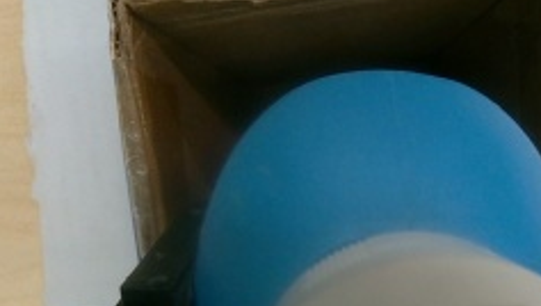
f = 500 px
The camera is separated from pixel (302,227) by 3.2 inches.
The estimated depth of pixel (53,300) from the camera is 11.9 inches.
The estimated depth of pixel (23,83) from the camera is 12.2 inches.
In this image, the depth of pixel (197,19) is roughly 4.7 inches.
The camera sees pixel (5,240) at a depth of 12.5 inches.
Of pixel (466,7) and pixel (254,3), the camera is farther from pixel (466,7).
